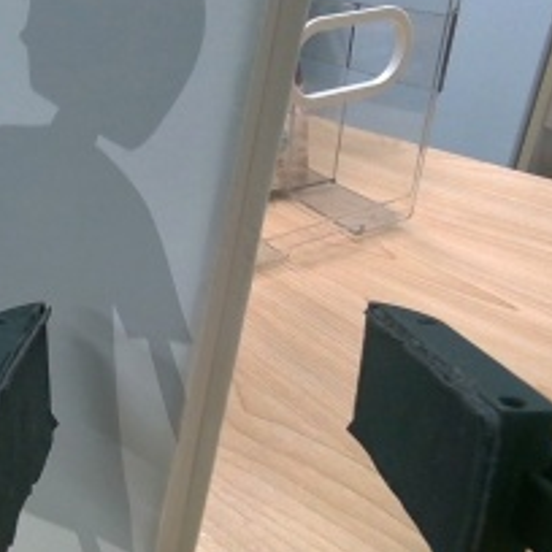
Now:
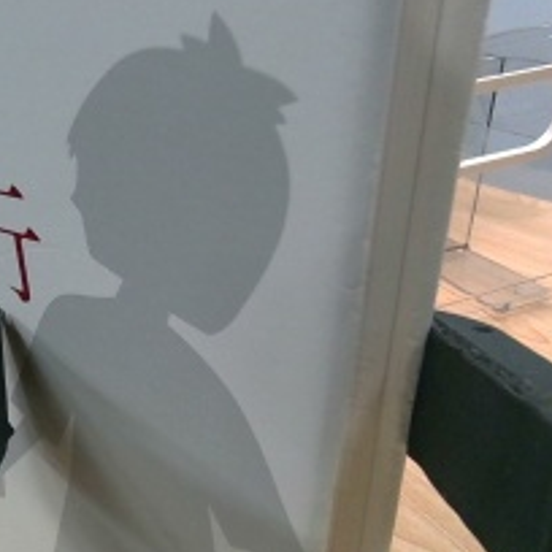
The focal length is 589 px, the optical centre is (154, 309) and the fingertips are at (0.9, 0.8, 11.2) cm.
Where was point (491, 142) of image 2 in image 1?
[346, 80]
